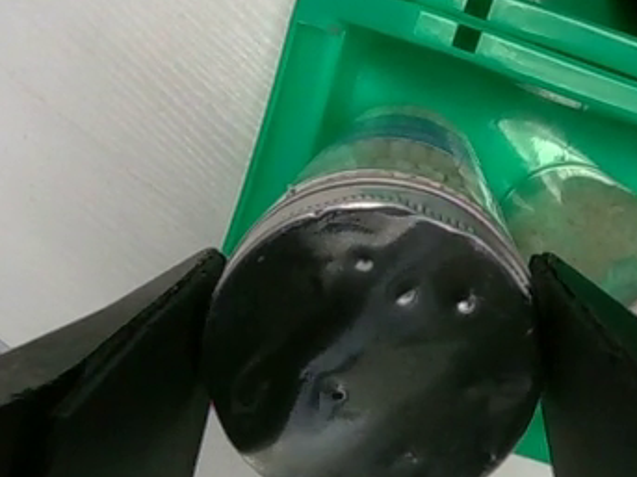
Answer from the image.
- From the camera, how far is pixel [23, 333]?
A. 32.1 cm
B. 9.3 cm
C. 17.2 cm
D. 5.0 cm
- A
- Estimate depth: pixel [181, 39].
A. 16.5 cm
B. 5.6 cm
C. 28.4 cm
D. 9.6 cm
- C
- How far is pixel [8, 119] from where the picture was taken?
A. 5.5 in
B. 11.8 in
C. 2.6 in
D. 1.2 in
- B
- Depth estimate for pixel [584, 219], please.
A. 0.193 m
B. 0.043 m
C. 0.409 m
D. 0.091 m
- A
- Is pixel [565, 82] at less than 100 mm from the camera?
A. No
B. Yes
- A
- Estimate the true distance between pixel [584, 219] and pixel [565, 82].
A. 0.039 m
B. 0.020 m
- A
